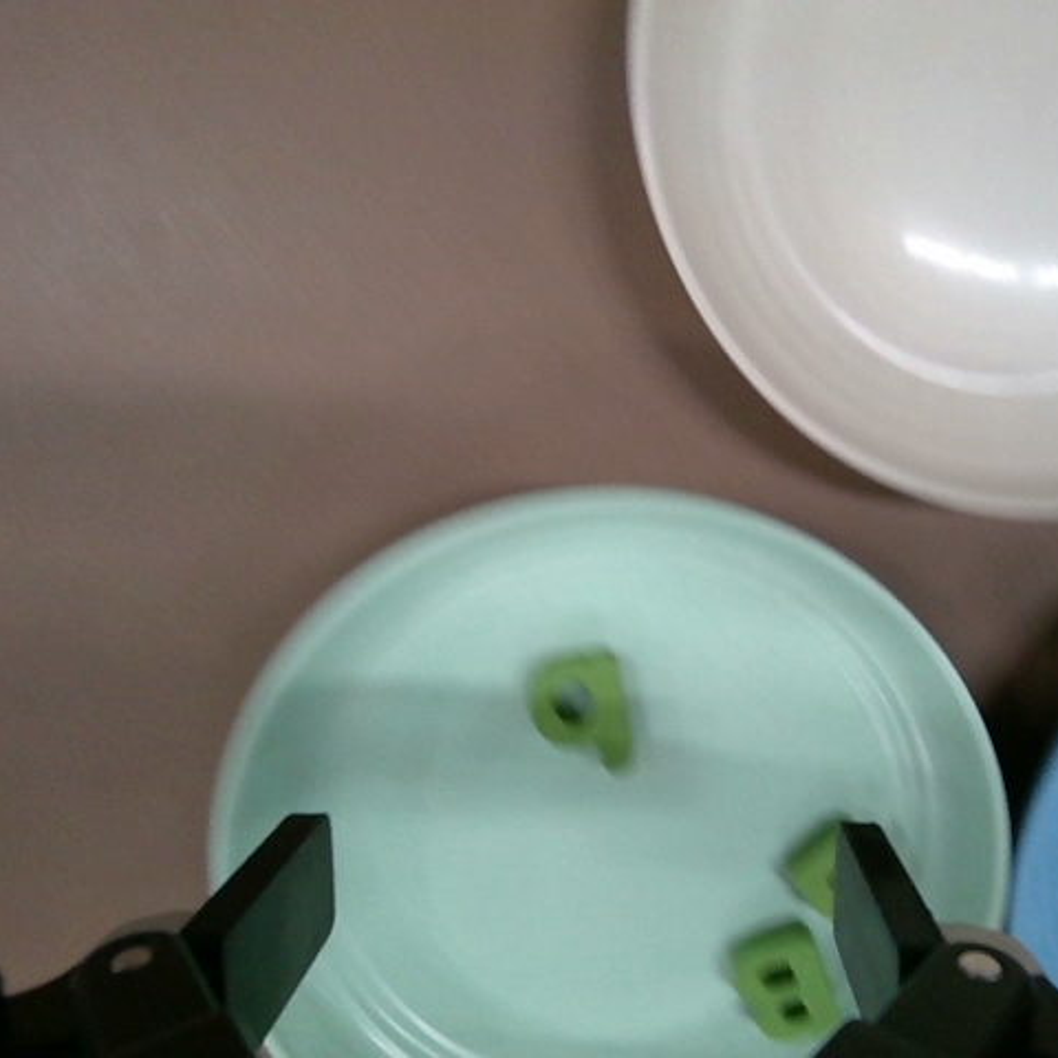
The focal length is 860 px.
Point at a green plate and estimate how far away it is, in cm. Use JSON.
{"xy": [547, 904], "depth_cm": 23.5}
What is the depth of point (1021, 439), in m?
0.21
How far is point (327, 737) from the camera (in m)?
0.22
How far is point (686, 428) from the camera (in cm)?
22.0
